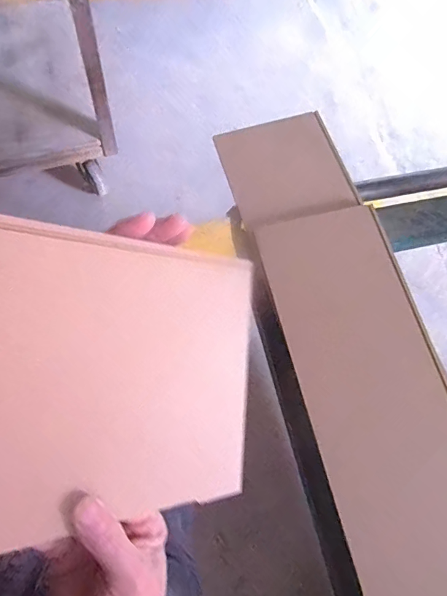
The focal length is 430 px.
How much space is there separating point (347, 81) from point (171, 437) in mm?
2072

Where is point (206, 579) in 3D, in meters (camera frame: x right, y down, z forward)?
(-0.026, 0.408, 0.630)

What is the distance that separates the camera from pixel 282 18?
2140mm

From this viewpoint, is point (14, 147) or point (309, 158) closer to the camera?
point (309, 158)

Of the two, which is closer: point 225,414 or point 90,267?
point 90,267

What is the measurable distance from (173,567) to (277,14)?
2.406 meters

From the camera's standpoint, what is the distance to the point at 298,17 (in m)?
2.130

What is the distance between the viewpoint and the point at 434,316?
168.2cm

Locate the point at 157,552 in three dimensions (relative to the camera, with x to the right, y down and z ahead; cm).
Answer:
(-4.8, 18.4, 31.2)

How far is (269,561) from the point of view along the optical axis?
24.51 inches

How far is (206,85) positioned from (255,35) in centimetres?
43.4

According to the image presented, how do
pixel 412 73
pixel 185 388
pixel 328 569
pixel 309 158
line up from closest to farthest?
pixel 185 388 < pixel 328 569 < pixel 309 158 < pixel 412 73

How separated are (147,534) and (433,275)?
163.2cm

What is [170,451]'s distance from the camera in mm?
337

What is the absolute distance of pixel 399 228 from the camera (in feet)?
2.611

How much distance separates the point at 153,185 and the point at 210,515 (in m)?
1.278

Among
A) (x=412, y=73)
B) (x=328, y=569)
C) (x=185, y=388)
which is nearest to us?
(x=185, y=388)

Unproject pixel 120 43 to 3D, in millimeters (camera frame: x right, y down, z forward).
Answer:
(-491, -1212, 1977)

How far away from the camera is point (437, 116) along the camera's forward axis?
6.229 feet

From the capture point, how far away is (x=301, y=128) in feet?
2.492

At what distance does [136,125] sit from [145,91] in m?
0.216

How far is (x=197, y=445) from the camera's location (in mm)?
351

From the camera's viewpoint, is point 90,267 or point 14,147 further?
point 14,147
